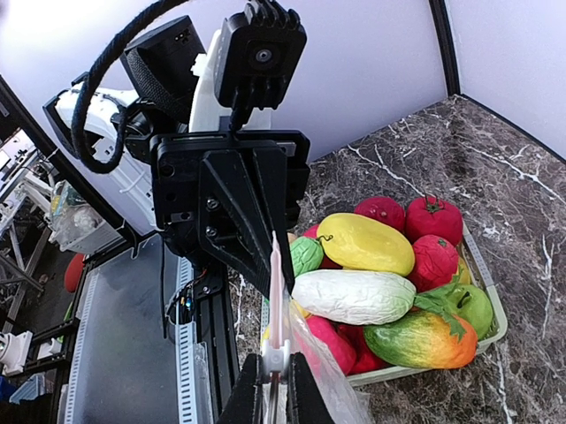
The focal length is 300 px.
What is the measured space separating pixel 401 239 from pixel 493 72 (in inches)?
22.01

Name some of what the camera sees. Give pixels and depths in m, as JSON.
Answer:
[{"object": "pink zipper", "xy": [276, 292], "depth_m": 0.115}, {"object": "basket", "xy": [389, 373], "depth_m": 0.277}, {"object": "food", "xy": [364, 243], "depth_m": 0.297}, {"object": "white slider", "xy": [275, 353], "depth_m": 0.091}]

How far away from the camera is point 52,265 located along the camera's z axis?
2.83 metres

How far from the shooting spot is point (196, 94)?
0.16 metres

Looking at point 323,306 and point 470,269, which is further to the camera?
point 470,269

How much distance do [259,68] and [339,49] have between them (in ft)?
1.94

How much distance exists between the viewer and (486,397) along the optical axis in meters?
0.26

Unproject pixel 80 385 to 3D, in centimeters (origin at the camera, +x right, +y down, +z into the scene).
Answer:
(-46.3, 41.1, 53.5)

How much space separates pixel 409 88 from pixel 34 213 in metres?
3.94

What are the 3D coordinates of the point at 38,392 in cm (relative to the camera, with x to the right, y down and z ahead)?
(-93.8, 71.4, 79.5)

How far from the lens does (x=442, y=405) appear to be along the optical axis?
0.918ft

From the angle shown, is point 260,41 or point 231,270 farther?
point 231,270

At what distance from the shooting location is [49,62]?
1.579ft

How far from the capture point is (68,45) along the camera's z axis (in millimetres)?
474

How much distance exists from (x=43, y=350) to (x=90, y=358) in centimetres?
27.3

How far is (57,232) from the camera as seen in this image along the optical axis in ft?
2.54

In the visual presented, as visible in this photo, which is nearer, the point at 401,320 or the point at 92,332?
the point at 401,320

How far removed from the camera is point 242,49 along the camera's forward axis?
4.58 inches
